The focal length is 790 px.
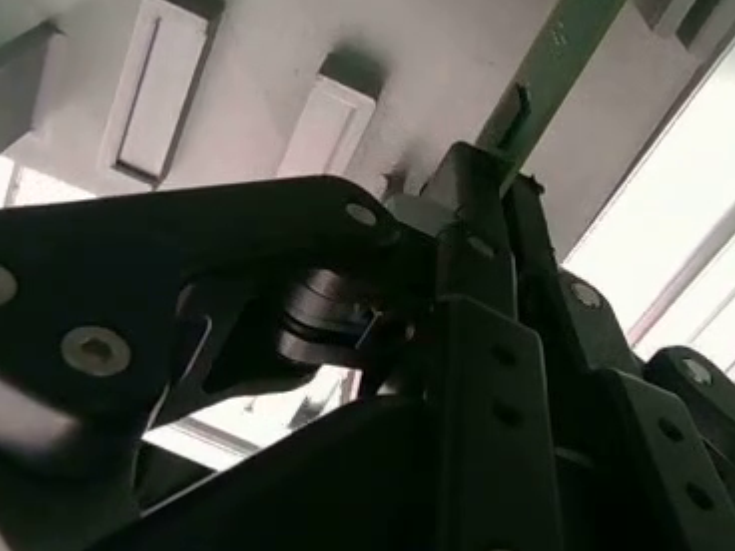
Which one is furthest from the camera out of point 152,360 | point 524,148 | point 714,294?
point 714,294

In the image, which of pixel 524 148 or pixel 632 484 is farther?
pixel 524 148

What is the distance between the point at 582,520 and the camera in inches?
3.37

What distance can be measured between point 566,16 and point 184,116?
0.11 metres

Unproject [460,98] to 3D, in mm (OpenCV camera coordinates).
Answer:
(26, -49, 215)

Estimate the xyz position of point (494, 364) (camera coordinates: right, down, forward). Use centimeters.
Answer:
(1.5, 1.0, 9.2)

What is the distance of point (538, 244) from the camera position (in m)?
0.14

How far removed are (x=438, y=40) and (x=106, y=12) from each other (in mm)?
90

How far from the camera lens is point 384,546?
0.07 m

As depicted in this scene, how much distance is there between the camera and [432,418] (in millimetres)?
84

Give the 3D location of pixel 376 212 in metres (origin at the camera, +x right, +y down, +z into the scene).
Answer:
(0.002, -0.010, 0.125)

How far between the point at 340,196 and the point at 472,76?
0.341 feet

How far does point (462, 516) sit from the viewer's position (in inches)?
2.71

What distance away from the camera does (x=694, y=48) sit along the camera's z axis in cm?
18.2

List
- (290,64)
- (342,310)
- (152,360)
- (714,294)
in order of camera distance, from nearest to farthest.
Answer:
(152,360), (342,310), (290,64), (714,294)

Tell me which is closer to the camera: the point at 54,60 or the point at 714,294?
the point at 54,60

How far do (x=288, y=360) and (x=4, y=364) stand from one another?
48 mm

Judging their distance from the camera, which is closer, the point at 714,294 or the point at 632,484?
the point at 632,484

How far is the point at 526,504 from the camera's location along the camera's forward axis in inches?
2.90

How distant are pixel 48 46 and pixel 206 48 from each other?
1.83 inches

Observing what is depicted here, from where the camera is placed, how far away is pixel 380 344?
0.12 metres

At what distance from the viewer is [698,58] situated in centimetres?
18.3
